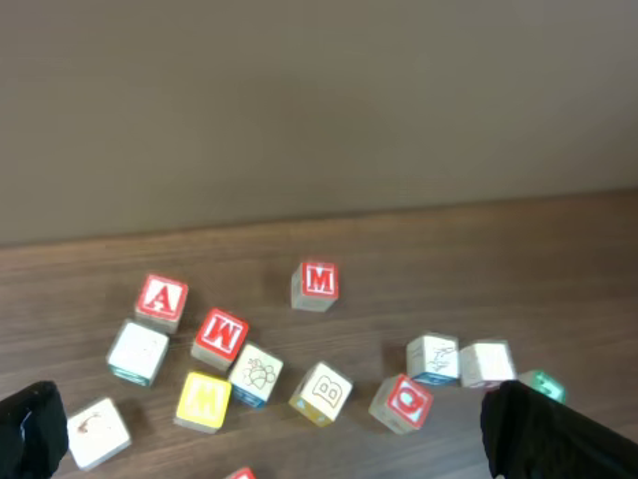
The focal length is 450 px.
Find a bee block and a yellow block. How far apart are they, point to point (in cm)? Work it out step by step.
Bee block: at (255, 374), depth ≈ 30.5 cm
Yellow block: at (206, 394), depth ≈ 29.0 cm
Offset across the image ≈ 3.3 cm
Depth offset = 30.5 - 29.0 = 1.5 cm
Distance = sqrt(offset across the image^2 + depth offset^2) = sqrt(3.3^2 + 1.5^2) = 3.6 cm
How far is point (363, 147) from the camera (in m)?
0.347
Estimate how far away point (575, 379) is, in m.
0.407
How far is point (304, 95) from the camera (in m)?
0.281
